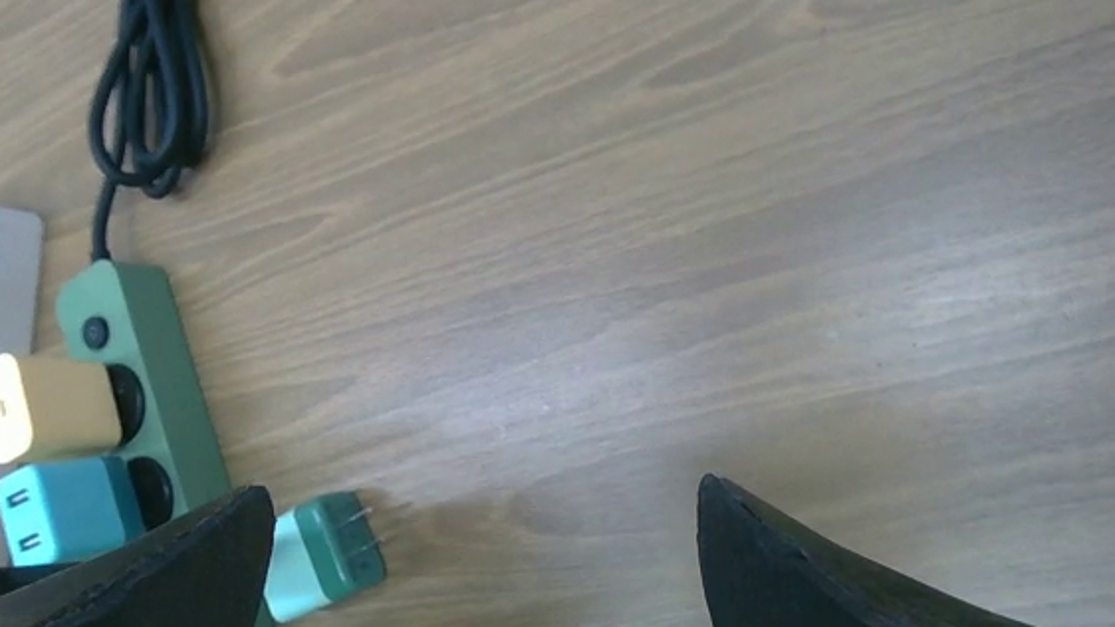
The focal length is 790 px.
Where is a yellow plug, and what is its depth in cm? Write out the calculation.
Pixel: (44, 403)
Edge pixels: (41, 356), (56, 458)
Apparent span = √((56 − 41)² + (458 − 356)²) = 103 px
Real span ≈ 4.3 cm
Distance = focal length × real span / apparent span = 790 × 4.3 / 103 = 33.0 cm
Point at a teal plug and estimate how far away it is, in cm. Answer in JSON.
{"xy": [68, 502], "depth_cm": 30.8}
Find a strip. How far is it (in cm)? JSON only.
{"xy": [169, 421], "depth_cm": 34.5}
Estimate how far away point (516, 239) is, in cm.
29.7
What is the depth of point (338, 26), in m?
0.33
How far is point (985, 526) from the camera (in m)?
0.23
